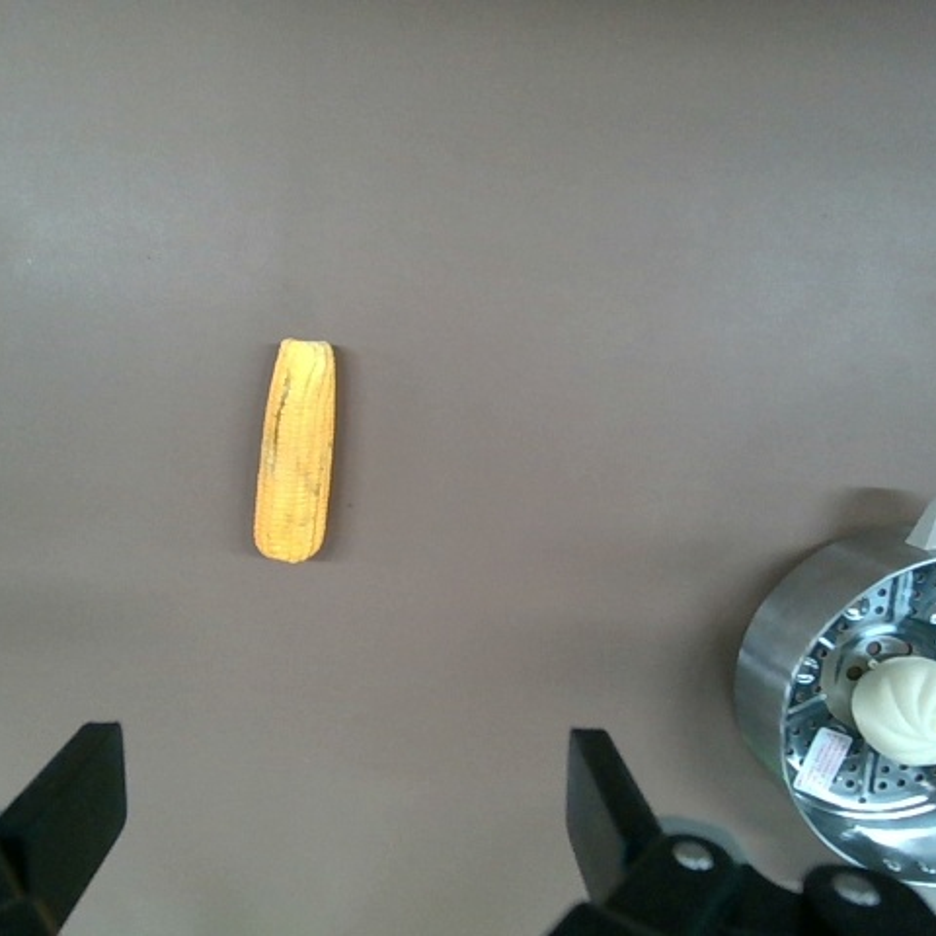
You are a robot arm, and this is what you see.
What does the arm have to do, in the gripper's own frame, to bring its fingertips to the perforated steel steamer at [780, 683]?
0.269 m to the right, 0.122 m down, 0.327 m forward
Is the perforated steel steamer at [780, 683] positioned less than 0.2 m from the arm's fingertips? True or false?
false
